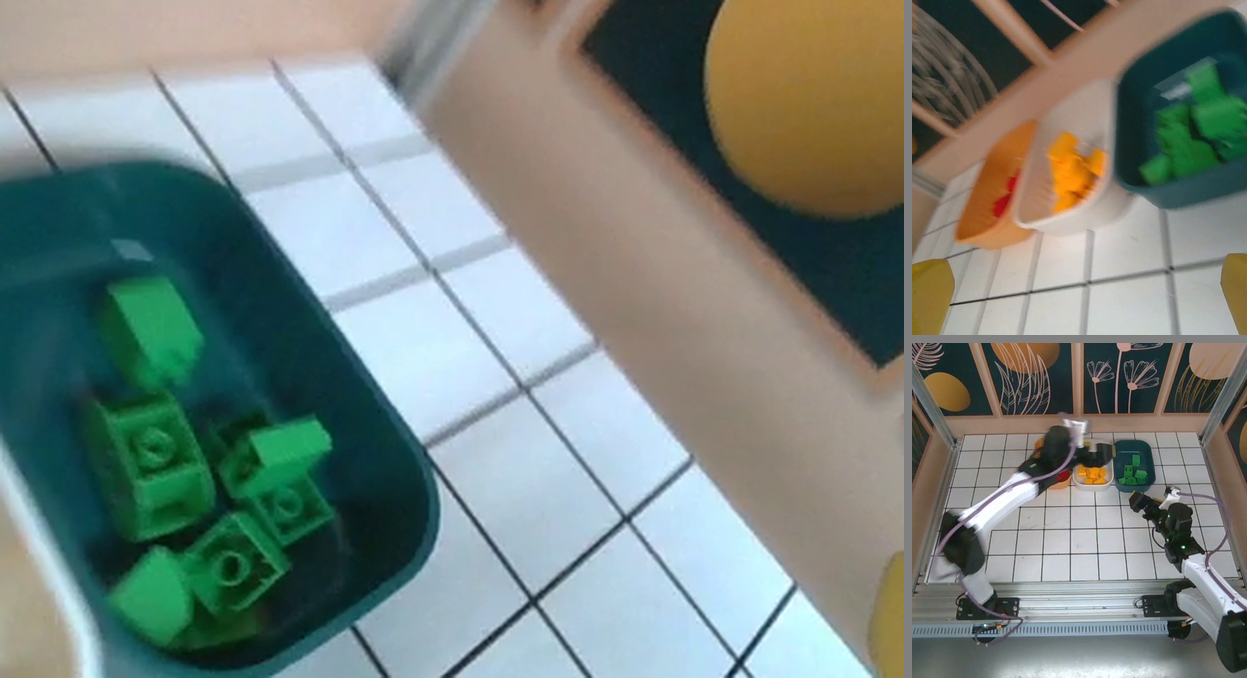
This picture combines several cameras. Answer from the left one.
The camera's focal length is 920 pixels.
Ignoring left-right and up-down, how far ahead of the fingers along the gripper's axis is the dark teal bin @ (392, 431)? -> 27.6 centimetres
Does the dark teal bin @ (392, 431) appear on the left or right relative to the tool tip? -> left
